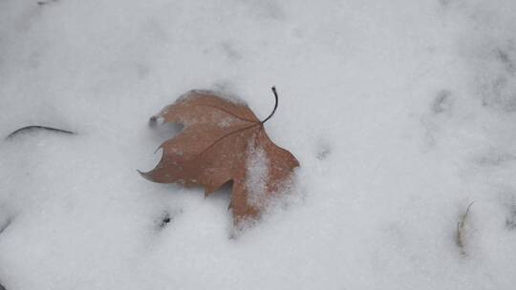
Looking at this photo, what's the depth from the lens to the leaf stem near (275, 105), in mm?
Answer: 702 millimeters or so.
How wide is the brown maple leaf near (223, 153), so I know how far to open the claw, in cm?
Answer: Around 13.1 centimeters across.
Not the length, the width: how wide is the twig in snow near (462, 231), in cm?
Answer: 0.7 centimeters wide.
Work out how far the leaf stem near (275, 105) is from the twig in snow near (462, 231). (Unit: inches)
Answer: My estimate is 8.2 inches.
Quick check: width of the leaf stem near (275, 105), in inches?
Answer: I'd say 0.1 inches.
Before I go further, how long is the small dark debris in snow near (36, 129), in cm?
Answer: My estimate is 6.2 centimeters.
